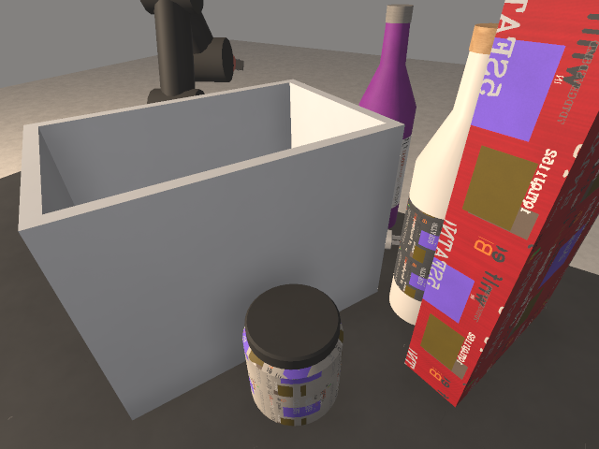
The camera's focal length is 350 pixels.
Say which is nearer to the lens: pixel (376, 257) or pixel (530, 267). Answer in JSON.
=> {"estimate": "pixel (530, 267)"}
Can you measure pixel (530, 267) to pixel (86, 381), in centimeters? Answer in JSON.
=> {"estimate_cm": 41.4}
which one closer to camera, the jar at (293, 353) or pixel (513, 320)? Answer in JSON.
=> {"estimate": "jar at (293, 353)"}
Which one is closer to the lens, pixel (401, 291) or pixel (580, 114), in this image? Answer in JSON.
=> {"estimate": "pixel (580, 114)"}
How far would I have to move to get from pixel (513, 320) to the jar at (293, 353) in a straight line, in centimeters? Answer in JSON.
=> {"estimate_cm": 19.7}
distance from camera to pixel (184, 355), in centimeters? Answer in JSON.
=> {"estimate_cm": 32.2}
